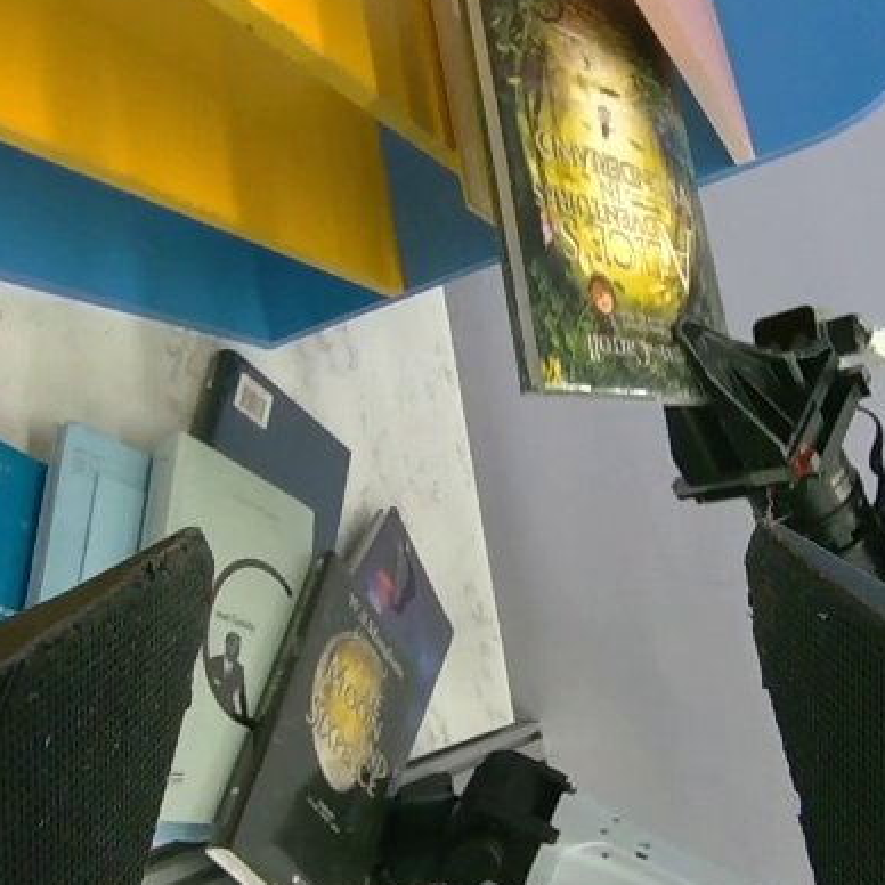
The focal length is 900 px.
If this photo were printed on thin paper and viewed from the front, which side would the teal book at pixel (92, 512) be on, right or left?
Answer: left
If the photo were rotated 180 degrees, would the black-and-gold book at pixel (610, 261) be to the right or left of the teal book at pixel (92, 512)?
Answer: left
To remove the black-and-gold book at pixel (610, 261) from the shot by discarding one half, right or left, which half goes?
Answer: right
